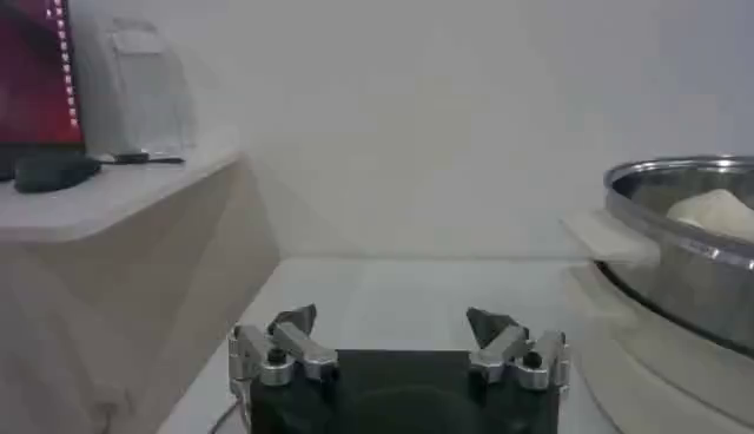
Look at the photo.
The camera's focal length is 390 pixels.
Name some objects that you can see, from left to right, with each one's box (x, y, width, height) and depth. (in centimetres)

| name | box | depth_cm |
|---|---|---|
| monitor with red screen | [0, 0, 84, 171] | 63.7 |
| black computer mouse | [14, 154, 87, 39] | 46.3 |
| clear plastic container | [75, 17, 121, 139] | 63.8 |

